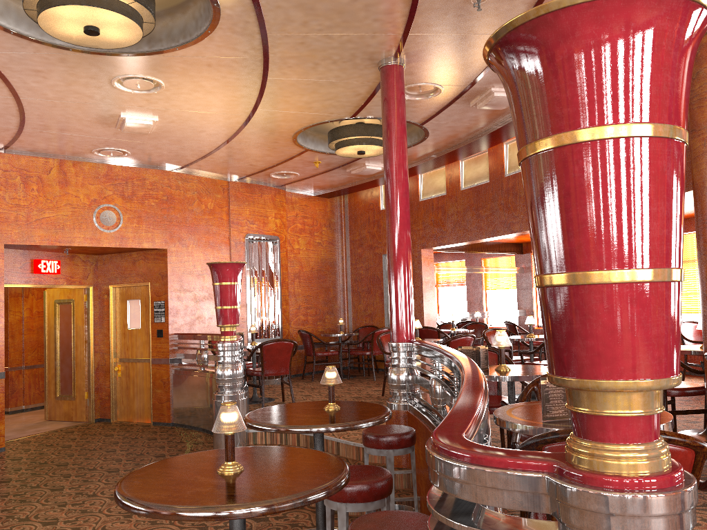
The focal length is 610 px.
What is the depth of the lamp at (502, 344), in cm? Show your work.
Opposite edges: (501, 328), (504, 375)
True size ≈ 30.1 cm
Size in the image = sqrt((504 - 501)^2 + (375 - 328)^2) = 47 px
Distance = focal length * true size / size in the image = 610 * 30.1 / 47 = 390.7 cm
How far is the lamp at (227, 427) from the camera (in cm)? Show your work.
Opposite edges: (229, 401), (229, 475)
True size ≈ 28.1 cm
Size in the image = 475 - 401 = 74 px
Distance = focal length * true size / size in the image = 610 * 28.1 / 74 = 231.6 cm
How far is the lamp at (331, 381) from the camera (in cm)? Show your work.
Opposite edges: (328, 365), (335, 411)
True size ≈ 27.3 cm
Size in the image = sqrt((335 - 328)^2 + (411 - 365)^2) = 47 px
Distance = focal length * true size / size in the image = 610 * 27.3 / 47 = 354.3 cm
